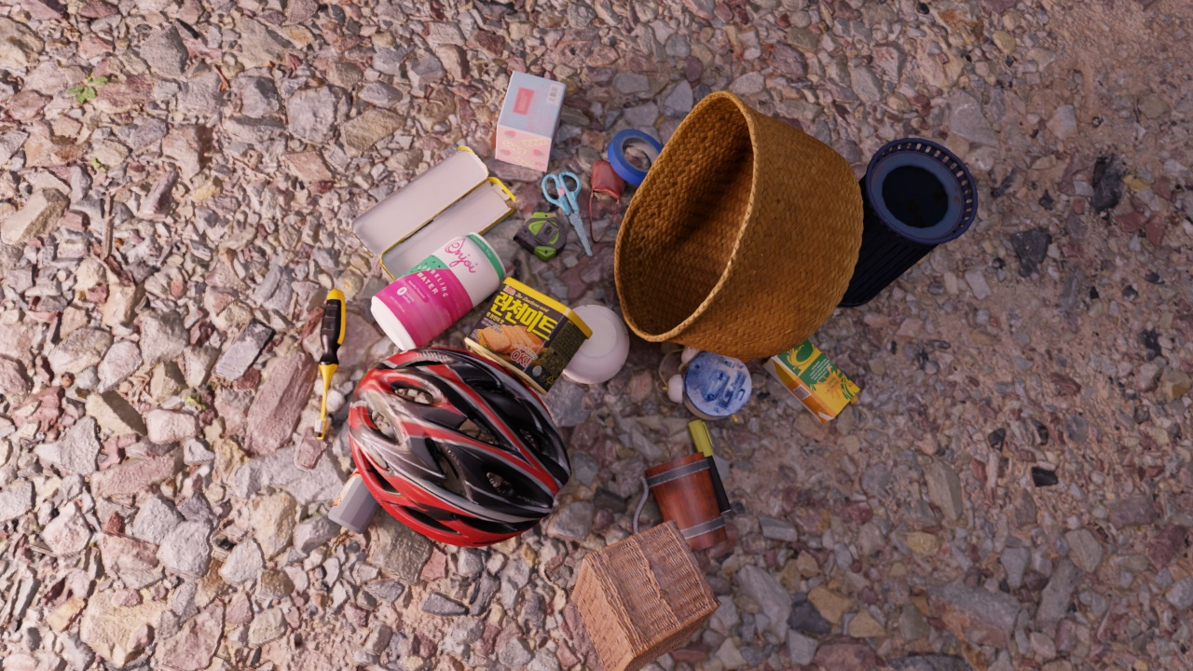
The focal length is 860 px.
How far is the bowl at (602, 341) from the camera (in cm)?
113.5
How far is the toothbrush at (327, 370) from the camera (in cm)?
109.4
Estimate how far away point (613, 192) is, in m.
1.203
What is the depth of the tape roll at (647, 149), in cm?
122.9
